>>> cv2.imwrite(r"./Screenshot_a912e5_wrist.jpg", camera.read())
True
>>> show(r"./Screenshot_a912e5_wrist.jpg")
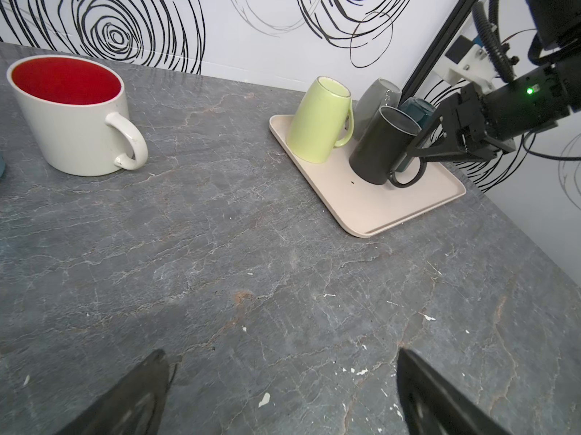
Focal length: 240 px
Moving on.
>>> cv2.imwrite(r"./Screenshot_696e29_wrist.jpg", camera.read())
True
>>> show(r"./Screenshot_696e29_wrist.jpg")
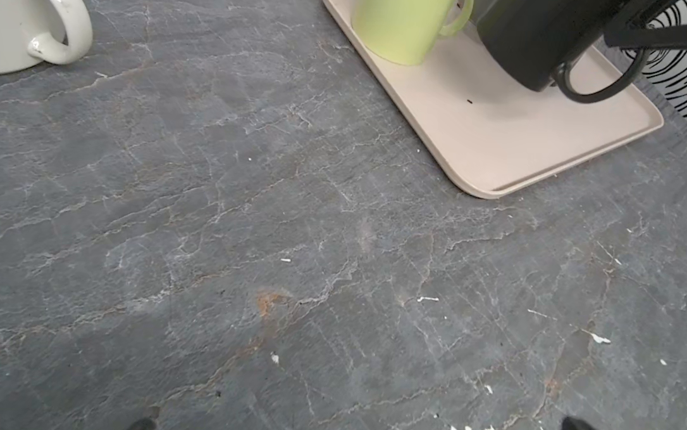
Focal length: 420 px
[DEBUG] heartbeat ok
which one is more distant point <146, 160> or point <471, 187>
Point <471, 187>
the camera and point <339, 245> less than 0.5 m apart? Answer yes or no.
Yes
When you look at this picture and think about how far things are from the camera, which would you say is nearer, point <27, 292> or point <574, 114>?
Point <27, 292>
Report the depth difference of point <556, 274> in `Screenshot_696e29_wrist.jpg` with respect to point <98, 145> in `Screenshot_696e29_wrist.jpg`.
0.07 m
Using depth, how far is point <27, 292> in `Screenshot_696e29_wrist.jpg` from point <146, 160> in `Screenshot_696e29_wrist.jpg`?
0.09 m
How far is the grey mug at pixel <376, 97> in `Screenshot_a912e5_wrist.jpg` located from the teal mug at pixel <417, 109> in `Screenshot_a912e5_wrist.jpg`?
0.08 m
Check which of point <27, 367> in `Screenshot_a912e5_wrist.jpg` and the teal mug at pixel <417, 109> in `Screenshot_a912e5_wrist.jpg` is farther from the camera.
The teal mug at pixel <417, 109> in `Screenshot_a912e5_wrist.jpg`
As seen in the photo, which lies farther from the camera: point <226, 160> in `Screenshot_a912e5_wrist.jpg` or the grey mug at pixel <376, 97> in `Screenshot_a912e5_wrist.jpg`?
The grey mug at pixel <376, 97> in `Screenshot_a912e5_wrist.jpg`
